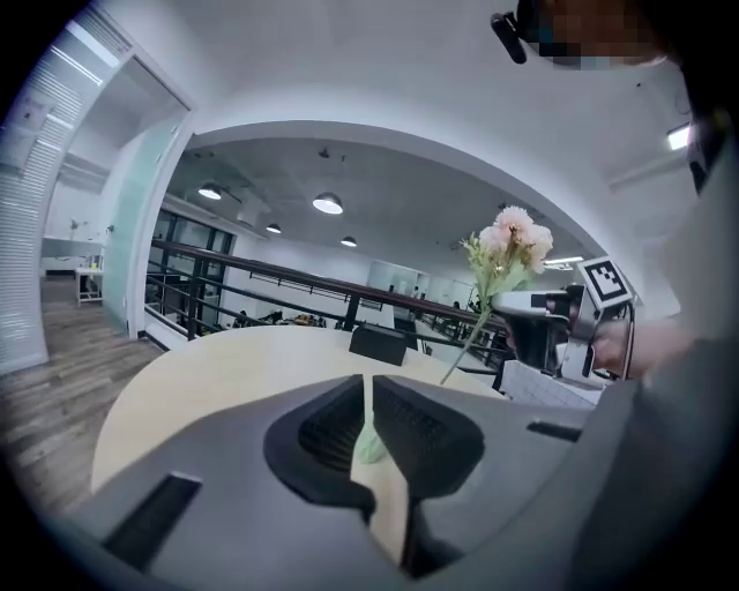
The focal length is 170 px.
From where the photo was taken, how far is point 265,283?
5733 millimetres

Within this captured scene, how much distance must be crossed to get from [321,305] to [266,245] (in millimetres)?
2907

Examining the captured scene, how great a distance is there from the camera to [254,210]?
3874 mm

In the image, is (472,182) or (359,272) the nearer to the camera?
(472,182)

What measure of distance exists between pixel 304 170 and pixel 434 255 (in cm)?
447.5

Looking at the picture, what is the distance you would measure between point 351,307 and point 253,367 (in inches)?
30.36

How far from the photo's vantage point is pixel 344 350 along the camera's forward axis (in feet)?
2.093

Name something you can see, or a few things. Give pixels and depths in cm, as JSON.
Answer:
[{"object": "vase", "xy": [367, 442], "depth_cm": 20.8}]

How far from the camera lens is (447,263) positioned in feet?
18.231

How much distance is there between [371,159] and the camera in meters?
2.714

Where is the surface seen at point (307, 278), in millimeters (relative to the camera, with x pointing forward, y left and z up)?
(1075, 395, 98)

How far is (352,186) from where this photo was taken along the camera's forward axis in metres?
3.644

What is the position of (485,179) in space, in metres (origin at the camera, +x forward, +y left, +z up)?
(1.202, -1.017, 1.008)

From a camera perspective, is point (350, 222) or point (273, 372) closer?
point (273, 372)

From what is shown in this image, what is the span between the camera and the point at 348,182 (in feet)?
11.577

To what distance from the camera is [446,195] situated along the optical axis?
3222 mm

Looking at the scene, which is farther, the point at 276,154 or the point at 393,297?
the point at 276,154

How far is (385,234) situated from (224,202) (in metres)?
4.538
